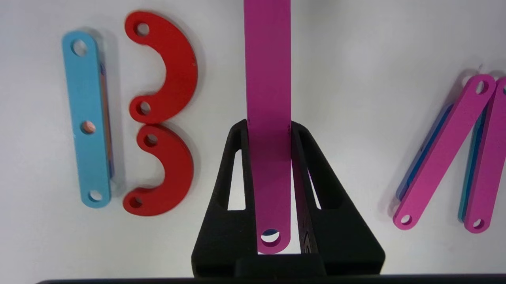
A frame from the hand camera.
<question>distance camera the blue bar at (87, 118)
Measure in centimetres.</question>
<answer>16.6 centimetres.</answer>
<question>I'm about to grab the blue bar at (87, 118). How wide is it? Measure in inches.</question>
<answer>0.9 inches.</answer>
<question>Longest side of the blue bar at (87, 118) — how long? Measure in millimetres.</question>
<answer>119 millimetres.</answer>
